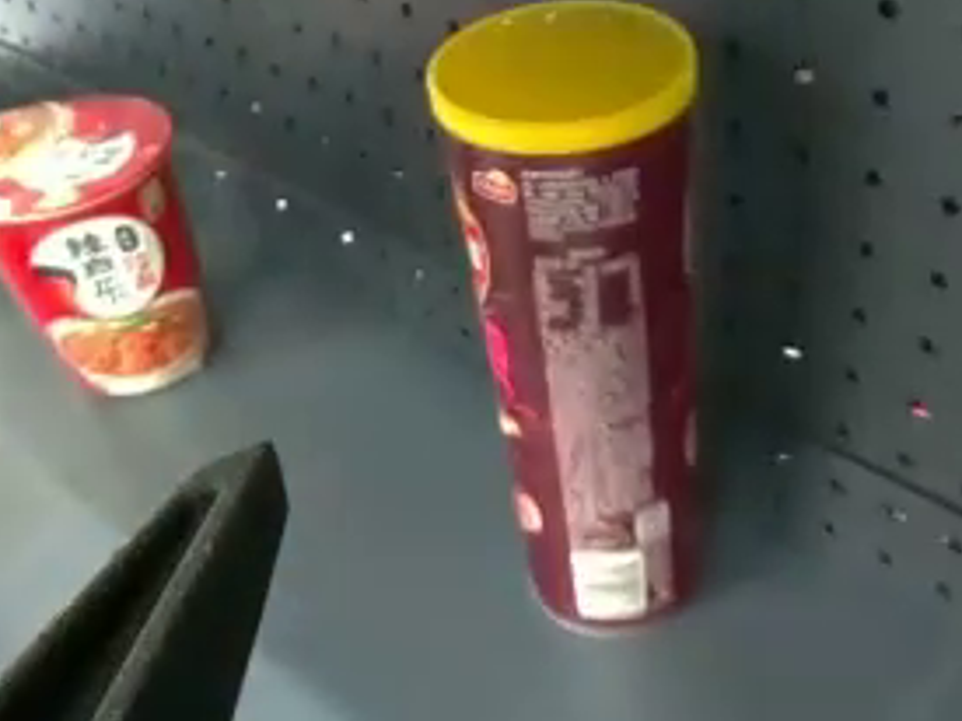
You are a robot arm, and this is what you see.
How wide is the can, so I know how far to open the claw? 6.5 centimeters
Please report the distance between the lens and the can. 33.2 centimeters
